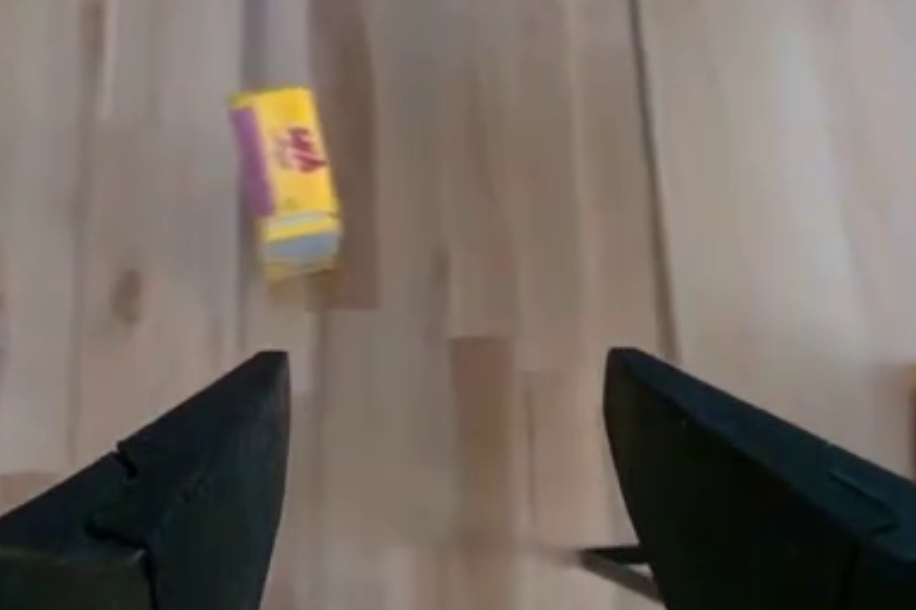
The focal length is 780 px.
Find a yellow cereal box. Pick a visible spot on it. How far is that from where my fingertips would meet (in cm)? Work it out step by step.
Where the fingertips would meet: at (459, 379), depth ≈ 10.9 cm
Yellow cereal box: at (276, 123), depth ≈ 36.8 cm
Forward = object depth - fingertip depth = 36.8 - 10.9 = 25.9 cm
Right of the fingertips ≈ -6.1 cm
Down from the fingertips ≈ -7.7 cm
Straight-line distance = √(forward² + right² + down²) = √(25.9² + (-6.1)² + (-7.7)²) = 27.7 cm
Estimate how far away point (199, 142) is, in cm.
49.5
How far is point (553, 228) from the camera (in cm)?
50.6
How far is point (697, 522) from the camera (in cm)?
7.9
